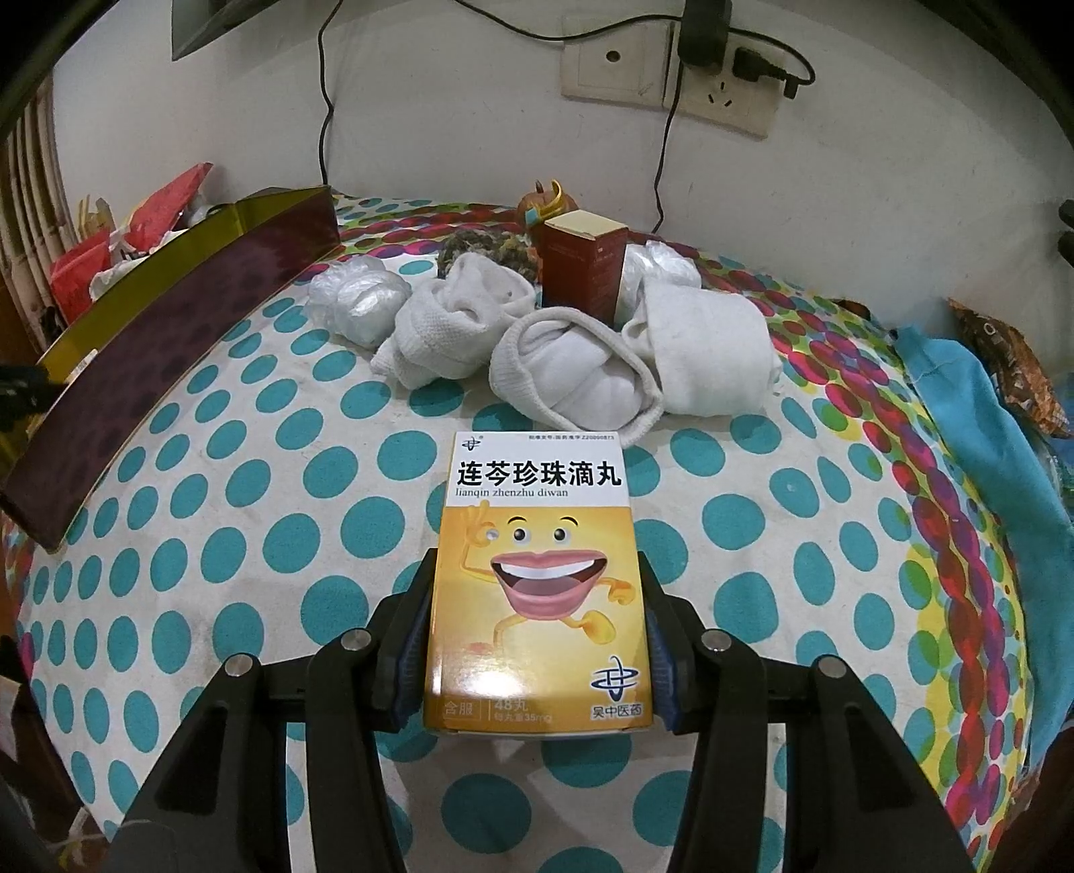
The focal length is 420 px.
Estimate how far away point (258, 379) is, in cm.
18.4
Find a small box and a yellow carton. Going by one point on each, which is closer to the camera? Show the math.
Small box: pixel (583, 246), depth ≈ 15.8 cm
Yellow carton: pixel (538, 614), depth ≈ 9.1 cm
Comparison: 9.1 < 15.8
Closer: yellow carton
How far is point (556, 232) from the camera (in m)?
0.162
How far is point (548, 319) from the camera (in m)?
0.132
